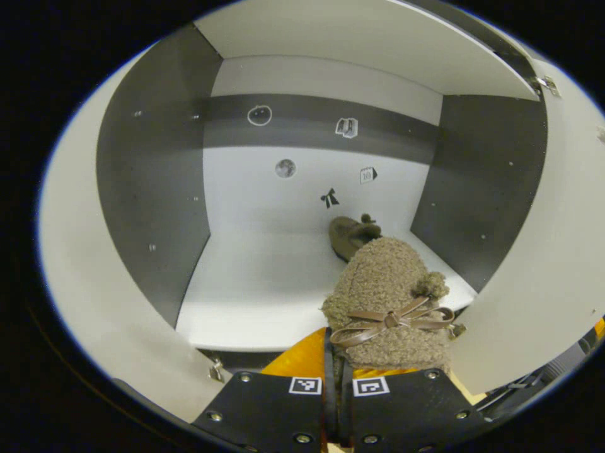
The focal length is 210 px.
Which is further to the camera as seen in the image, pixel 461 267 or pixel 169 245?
pixel 461 267

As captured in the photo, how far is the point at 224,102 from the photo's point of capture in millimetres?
284

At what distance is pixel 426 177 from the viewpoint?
0.41 metres

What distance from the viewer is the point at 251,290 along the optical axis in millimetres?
304

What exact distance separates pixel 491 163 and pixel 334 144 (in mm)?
320

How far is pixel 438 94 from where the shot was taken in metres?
0.29

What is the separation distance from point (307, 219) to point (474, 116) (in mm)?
460

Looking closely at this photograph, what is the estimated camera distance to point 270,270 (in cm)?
35.0

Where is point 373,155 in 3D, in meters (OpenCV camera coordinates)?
(0.142, -0.171, 0.376)

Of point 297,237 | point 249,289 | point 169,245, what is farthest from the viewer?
point 297,237

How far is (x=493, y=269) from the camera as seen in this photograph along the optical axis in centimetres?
24.4

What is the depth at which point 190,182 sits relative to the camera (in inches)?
11.63

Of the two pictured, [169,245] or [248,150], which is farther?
[248,150]

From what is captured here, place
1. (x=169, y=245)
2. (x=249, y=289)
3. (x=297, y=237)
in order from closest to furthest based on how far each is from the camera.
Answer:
(x=169, y=245)
(x=249, y=289)
(x=297, y=237)

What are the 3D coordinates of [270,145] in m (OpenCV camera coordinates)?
(-0.064, -0.172, 0.346)

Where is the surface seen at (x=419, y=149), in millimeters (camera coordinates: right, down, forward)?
(257, -204, 370)

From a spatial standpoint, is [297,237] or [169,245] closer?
[169,245]

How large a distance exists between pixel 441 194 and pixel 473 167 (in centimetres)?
11.4

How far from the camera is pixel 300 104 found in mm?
306

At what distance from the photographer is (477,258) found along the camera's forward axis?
0.946 feet

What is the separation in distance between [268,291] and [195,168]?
27.0cm

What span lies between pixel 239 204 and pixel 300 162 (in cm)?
15.5

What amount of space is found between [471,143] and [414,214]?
0.26 meters
